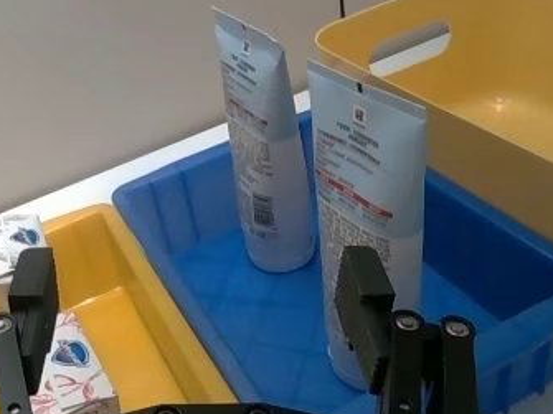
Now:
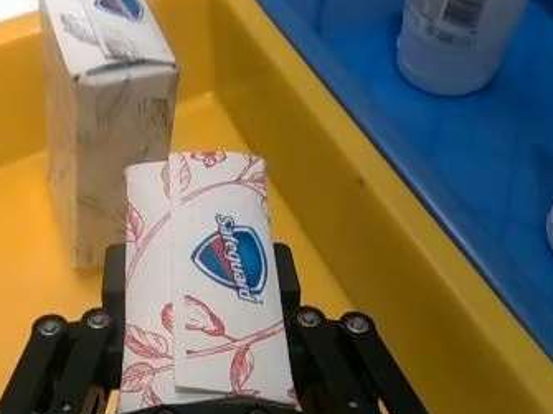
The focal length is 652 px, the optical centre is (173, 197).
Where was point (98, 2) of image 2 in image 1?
[12, 237]
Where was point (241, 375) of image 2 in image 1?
hidden
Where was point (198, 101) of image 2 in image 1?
[112, 294]
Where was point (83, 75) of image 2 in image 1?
out of view
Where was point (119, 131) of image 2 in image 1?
hidden
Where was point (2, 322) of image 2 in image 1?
out of view
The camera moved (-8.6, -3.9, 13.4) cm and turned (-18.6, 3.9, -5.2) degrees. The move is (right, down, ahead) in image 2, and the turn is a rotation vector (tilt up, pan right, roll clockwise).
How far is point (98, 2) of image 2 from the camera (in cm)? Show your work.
In image 1: (12, 237)
Lens distortion: small
Corrected for the turn = (12, 237) rotated by (18.6, -3.9, 5.2) degrees = (-37, 2)
Shift in x = -37 − 98 = -135 px
Pixels from centre = -37 − 173 = -210 px
Depth = (focal length × move right − pixels from centre × move ahead) ÷ shift = (652 × (-8.6) − (-210) × 13.4) ÷ (-135) = (-5607.2 − (-2814)) ÷ (-135) = -2793.2 ÷ (-135) = 20.7 cm
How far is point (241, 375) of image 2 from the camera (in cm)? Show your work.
In image 1: hidden, so can't triangulate
Estimated depth ≈ 12.9 cm
